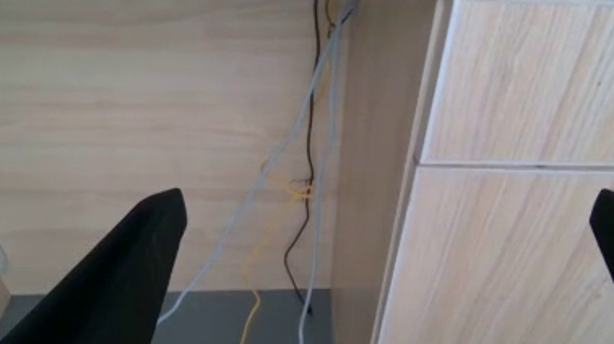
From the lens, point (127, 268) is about 9.9 centimetres away.
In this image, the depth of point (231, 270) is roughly 120.0 centimetres.
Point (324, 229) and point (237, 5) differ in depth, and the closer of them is point (237, 5).
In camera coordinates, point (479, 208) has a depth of 41.6 centimetres.
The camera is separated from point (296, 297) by 121.1 centimetres.
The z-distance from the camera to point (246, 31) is 84.1 centimetres.
